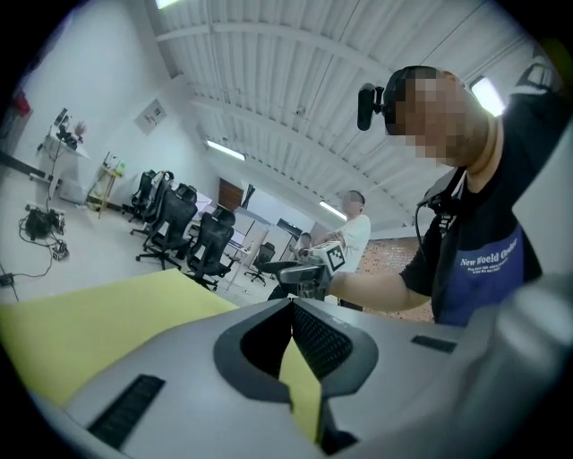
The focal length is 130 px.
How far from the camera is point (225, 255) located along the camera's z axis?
14.471 ft

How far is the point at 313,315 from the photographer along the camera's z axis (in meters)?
0.078

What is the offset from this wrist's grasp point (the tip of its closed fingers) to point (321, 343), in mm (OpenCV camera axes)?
(14, 22, -36)

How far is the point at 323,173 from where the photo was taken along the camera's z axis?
9.083 ft

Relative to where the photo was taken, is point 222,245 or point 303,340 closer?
point 303,340

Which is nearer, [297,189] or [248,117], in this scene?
[248,117]

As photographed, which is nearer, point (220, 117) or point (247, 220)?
point (220, 117)

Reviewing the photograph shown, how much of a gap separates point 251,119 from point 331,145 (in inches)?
58.40

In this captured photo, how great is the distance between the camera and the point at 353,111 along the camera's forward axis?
1.295m

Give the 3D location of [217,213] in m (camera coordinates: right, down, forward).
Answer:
(-0.835, -0.197, 1.462)

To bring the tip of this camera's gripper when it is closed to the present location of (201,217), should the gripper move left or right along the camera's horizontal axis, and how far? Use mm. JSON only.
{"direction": "left", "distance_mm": 1079}

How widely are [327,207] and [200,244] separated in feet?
8.665

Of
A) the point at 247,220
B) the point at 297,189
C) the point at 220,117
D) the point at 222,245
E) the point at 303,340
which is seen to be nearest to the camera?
the point at 303,340

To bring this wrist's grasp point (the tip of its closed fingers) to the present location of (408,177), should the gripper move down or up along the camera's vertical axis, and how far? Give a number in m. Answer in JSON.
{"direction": "up", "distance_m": 0.902}

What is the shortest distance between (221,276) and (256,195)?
13.288 ft

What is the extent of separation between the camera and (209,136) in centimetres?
320.8

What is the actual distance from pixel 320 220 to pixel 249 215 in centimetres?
256.0

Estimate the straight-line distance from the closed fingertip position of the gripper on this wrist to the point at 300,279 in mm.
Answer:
183

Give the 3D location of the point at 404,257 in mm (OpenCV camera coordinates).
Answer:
(2244, 526, 2155)

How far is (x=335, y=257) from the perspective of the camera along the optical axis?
1.015ft

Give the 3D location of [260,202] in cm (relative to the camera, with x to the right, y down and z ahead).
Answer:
(-112.5, -111.4, 514.7)

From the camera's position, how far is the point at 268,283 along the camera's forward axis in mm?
3682

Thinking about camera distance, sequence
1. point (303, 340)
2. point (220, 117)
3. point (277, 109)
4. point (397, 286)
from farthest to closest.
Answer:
point (220, 117), point (277, 109), point (397, 286), point (303, 340)

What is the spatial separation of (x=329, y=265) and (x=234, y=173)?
4.548m

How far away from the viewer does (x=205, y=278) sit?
1896 millimetres

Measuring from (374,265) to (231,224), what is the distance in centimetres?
310.3

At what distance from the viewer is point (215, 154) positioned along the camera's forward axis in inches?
145.84
